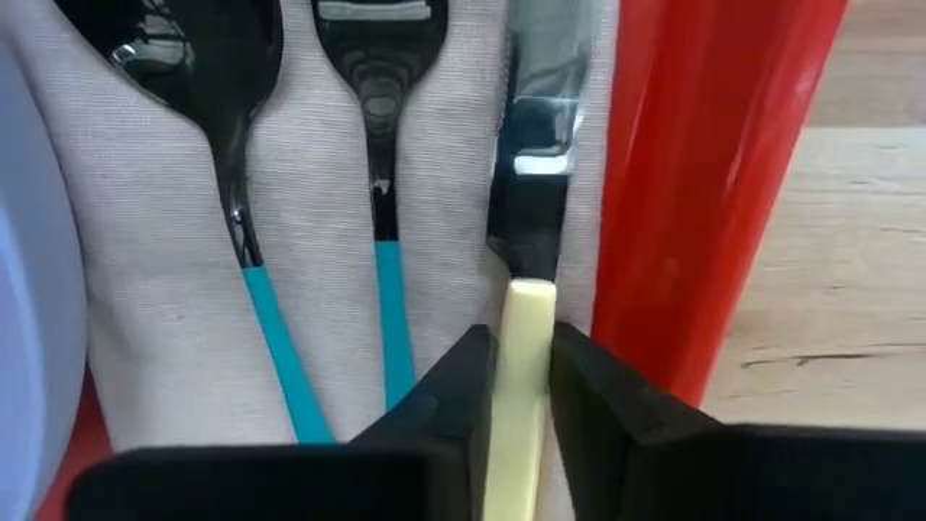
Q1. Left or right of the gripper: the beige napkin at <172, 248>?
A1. Left, judging by the image.

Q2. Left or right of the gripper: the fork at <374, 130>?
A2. Left, judging by the image.

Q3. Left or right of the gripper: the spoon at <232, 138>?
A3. Left, judging by the image.

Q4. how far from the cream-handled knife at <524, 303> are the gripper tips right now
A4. 1.6 cm from the fingertips.

